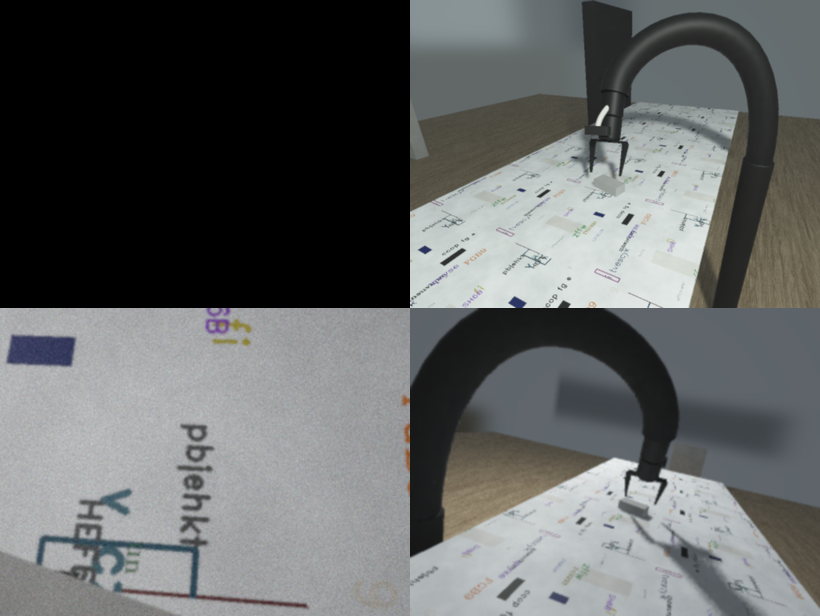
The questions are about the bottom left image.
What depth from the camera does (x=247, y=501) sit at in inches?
6.17

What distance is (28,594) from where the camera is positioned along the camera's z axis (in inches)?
4.57

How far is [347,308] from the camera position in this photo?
7.49 inches

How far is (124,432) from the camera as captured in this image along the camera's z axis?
165 millimetres

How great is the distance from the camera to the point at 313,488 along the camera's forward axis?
160 millimetres

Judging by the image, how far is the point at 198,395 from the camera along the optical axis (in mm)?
172

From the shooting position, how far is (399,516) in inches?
6.19

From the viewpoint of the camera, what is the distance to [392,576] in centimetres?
14.9
